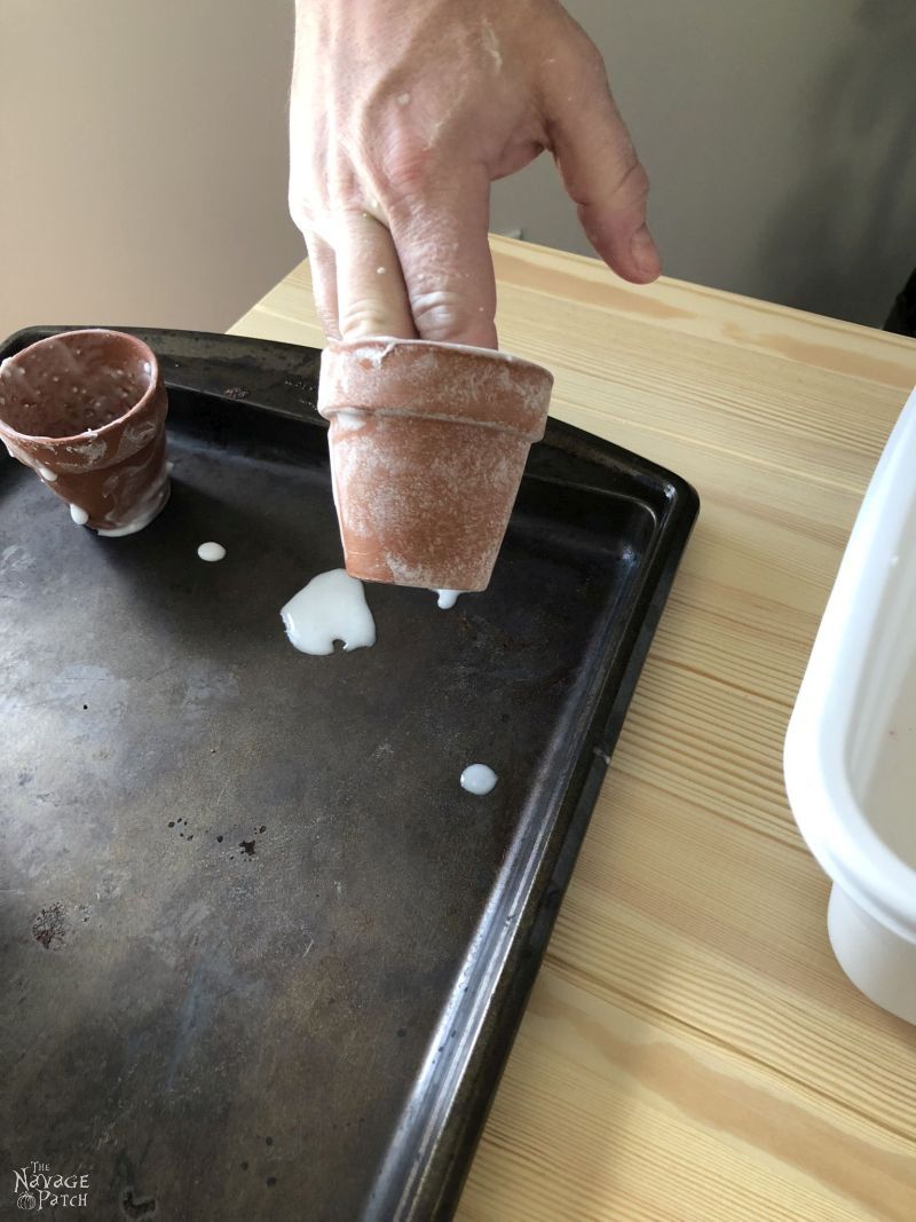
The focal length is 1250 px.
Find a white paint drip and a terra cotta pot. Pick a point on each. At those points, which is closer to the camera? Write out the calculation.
White paint drip: at (329, 615), depth ≈ 40.9 cm
Terra cotta pot: at (427, 456), depth ≈ 32.0 cm
Comparison: 32.0 < 40.9
Closer to the camera: terra cotta pot
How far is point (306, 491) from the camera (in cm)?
45.0
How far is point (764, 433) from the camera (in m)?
0.449
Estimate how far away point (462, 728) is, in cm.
37.8
